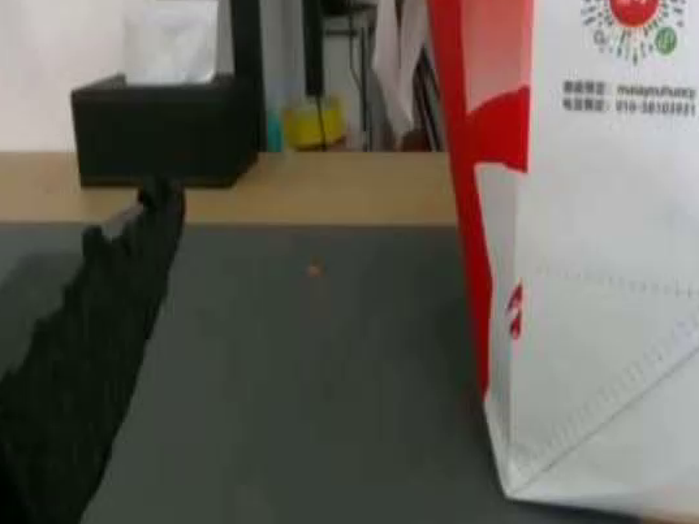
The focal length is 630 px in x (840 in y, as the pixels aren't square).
distance from camera to the surface at 384,281?
56.5 cm.
Range to the surface at 211,276?
59.6 cm.
Need depth of the surface at 142,432 from the camera.
41.4 cm.
The surface at 484,330 vs the surface at 651,187: is the first one nearer the camera?
No.
For this image, determine the depth of the surface at 63,403.
8.8 cm.
Tell me the distance from the viewpoint to the surface at 346,251.
62.4 cm.
